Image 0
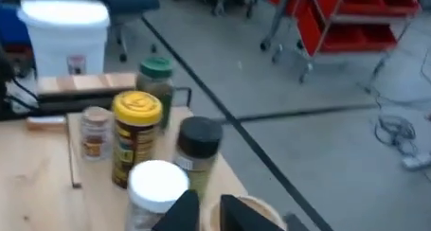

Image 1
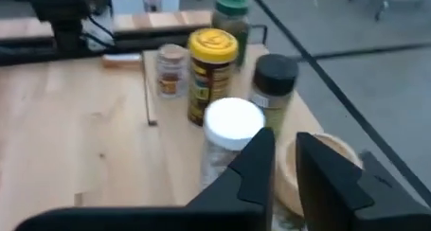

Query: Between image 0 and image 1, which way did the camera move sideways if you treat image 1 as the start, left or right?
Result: right
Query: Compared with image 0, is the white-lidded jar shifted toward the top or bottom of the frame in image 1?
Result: top
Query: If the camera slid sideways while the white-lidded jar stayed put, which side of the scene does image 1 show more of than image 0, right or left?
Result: left
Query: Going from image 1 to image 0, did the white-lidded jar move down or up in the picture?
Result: down
